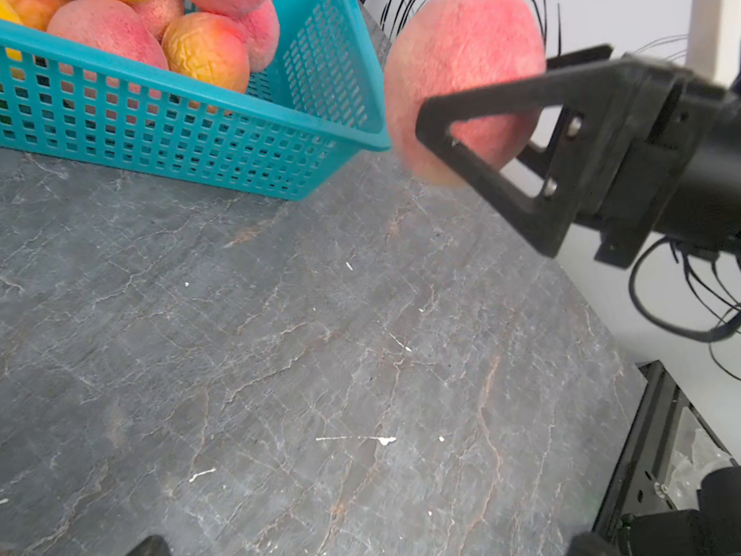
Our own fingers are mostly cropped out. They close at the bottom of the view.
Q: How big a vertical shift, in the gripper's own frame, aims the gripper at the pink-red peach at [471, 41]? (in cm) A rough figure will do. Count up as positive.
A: +11
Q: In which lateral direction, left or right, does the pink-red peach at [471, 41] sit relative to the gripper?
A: right
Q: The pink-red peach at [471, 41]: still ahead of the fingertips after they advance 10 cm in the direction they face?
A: yes
